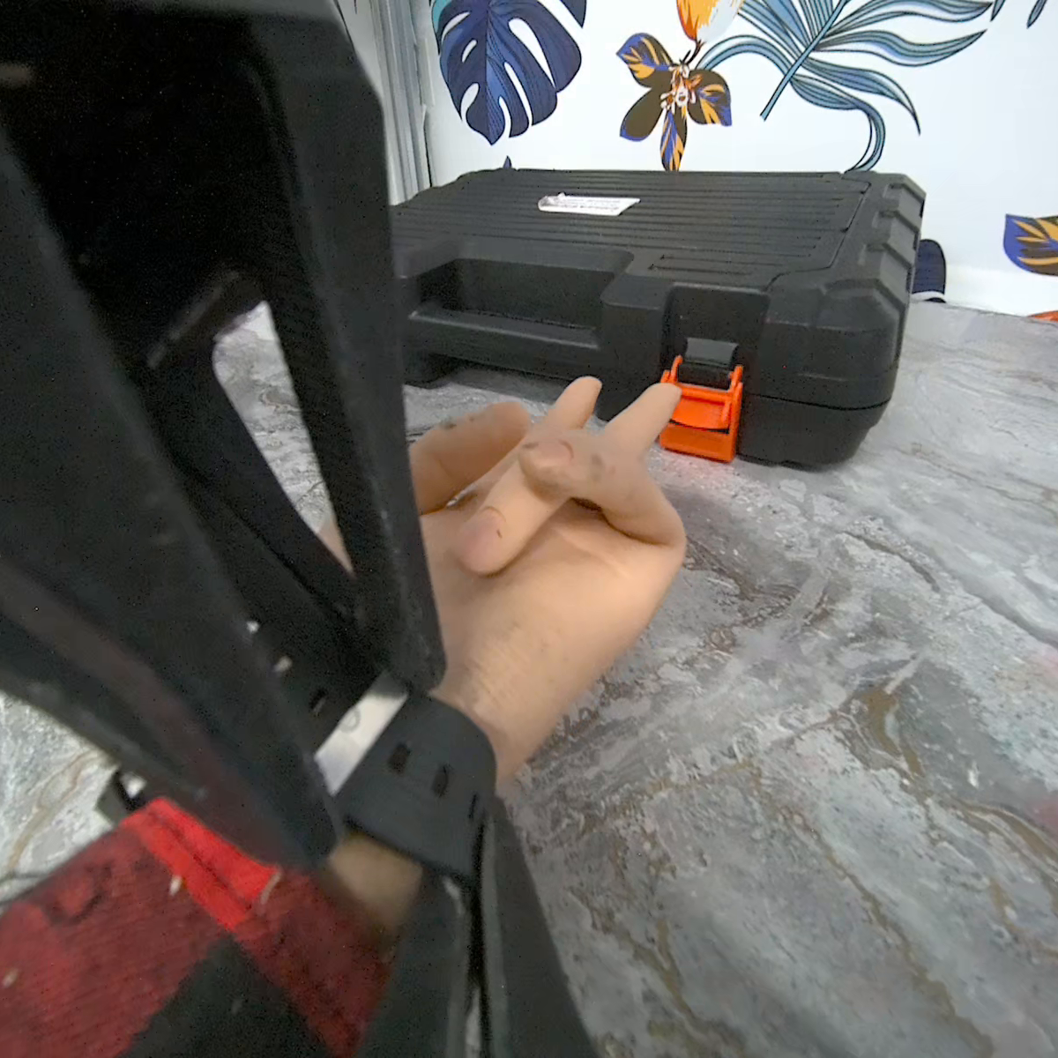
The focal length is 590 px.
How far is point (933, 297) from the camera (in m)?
0.47
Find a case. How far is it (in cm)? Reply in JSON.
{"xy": [562, 273], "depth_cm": 32.2}
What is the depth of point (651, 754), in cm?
18.6
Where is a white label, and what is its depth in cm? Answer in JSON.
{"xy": [562, 204], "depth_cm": 42.1}
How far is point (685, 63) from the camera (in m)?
0.52
